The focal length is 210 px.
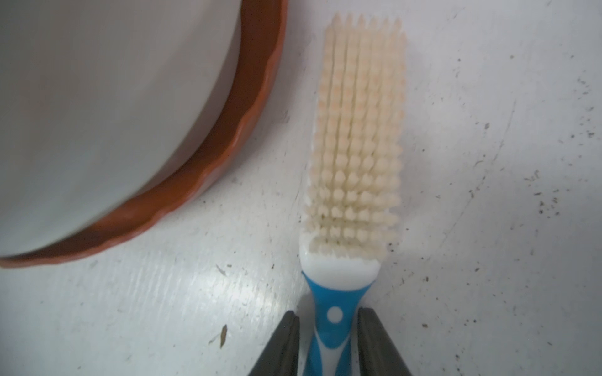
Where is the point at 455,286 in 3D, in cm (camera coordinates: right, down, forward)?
(6.7, 4.1, 9.8)

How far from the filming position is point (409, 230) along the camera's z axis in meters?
0.100

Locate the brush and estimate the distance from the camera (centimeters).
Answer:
(355,146), 8.6 centimeters

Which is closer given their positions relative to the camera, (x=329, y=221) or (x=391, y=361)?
(x=391, y=361)

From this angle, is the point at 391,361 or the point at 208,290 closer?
the point at 391,361

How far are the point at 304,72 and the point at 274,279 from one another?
93 millimetres

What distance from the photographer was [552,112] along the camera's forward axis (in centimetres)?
10.0

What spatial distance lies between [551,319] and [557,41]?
0.401ft

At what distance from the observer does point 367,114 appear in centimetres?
8.8

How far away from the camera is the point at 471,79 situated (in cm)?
10.2

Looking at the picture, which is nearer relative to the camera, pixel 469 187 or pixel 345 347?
pixel 345 347

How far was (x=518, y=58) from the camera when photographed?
0.102 m

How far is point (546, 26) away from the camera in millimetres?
102

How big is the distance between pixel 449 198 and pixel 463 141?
0.087 ft

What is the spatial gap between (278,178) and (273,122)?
2.6 centimetres

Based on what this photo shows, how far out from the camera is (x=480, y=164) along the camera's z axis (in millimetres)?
101

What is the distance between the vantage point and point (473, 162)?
0.101 meters

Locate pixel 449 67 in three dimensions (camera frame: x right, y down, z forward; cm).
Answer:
(6.8, -5.7, 10.3)
